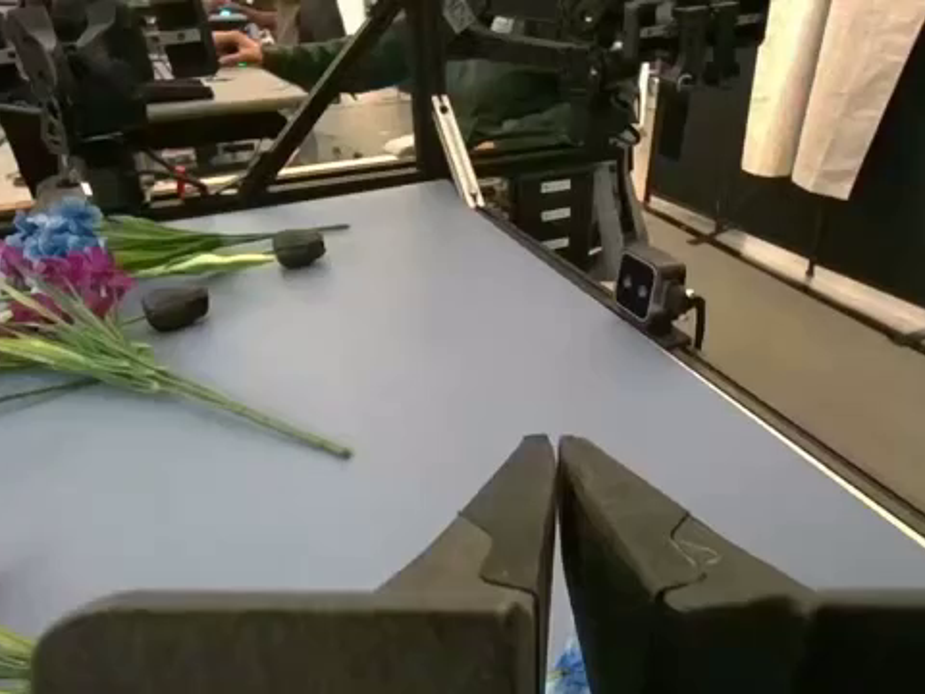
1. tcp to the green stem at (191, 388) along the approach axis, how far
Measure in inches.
10.3 inches
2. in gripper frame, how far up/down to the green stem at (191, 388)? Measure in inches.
down by 3.9 inches
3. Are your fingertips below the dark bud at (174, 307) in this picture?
yes
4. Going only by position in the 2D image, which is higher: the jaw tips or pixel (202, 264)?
pixel (202, 264)
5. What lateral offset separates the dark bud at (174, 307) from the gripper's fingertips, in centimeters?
left by 25.1 centimeters
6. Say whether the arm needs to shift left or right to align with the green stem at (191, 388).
left
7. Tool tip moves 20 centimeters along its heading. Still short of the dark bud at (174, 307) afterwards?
yes
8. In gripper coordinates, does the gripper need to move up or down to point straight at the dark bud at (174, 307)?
down
